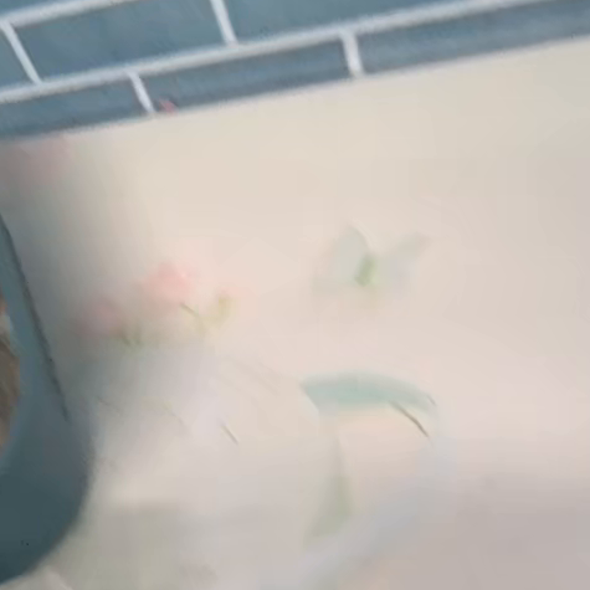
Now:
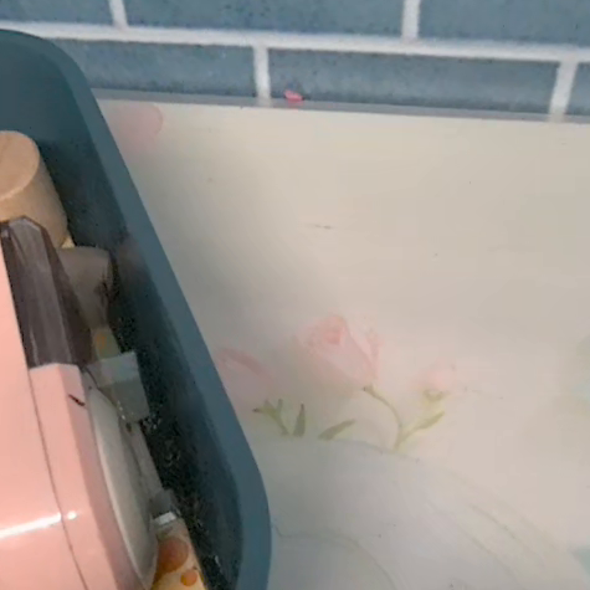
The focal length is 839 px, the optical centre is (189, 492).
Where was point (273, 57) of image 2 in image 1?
[145, 80]
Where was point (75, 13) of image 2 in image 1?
[5, 80]
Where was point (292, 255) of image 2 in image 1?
[145, 223]
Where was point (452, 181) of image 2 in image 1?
[259, 145]
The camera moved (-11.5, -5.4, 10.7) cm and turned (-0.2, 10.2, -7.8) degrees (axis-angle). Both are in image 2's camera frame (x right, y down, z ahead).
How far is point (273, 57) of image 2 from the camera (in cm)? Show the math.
Same point in image 1: (145, 80)
Lens distortion: small, but non-square pixels can throw off triangulation
Estimated depth ≈ 35.6 cm
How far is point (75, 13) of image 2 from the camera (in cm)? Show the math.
Same point in image 1: (5, 80)
Lens distortion: small, but non-square pixels can throw off triangulation
Estimated depth ≈ 36.7 cm
